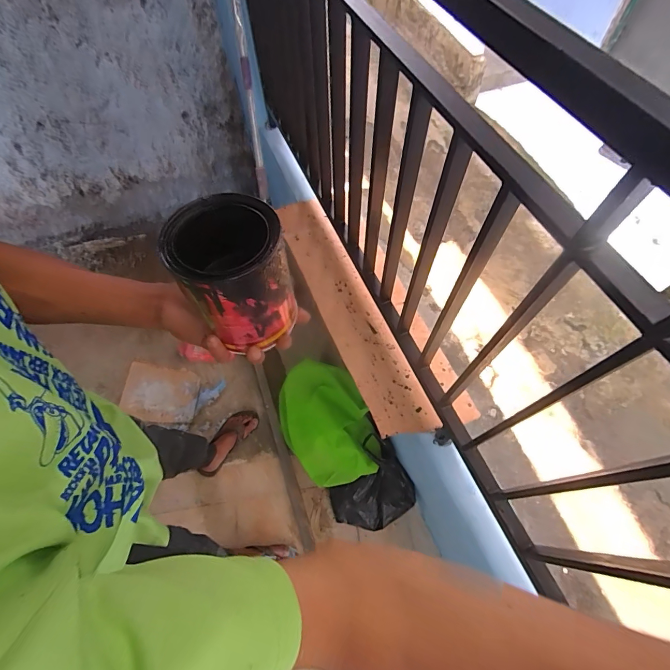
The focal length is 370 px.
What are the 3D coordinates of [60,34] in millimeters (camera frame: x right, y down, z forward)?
(-935, -1023, 1263)

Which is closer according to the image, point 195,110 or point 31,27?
point 31,27

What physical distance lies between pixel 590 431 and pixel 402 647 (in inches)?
63.15

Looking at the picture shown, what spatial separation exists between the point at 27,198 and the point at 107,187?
0.32 metres

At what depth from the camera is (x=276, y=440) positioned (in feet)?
4.46

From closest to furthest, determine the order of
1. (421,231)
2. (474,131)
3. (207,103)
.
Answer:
(474,131)
(207,103)
(421,231)

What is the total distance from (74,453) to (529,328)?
1.77 m

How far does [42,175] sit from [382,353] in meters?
1.68

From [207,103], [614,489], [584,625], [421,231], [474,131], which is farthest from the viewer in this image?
[421,231]

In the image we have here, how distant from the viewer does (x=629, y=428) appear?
1473 millimetres

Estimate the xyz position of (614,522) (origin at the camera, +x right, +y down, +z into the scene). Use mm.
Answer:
(991, 664, 1317)

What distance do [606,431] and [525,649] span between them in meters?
1.60

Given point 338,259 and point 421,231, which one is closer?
point 338,259

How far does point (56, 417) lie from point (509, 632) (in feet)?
1.08

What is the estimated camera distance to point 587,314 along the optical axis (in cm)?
174.6

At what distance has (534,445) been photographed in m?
1.45

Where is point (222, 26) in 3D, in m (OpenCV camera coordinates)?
(-0.414, -1.133, 1.364)

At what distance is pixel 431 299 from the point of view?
1753 mm

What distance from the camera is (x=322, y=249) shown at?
123.8 cm

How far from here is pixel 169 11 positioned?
132.5 centimetres

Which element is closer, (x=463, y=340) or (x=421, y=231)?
(x=463, y=340)

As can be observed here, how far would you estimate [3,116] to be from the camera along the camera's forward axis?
4.563 feet

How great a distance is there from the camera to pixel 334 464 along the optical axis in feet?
3.79
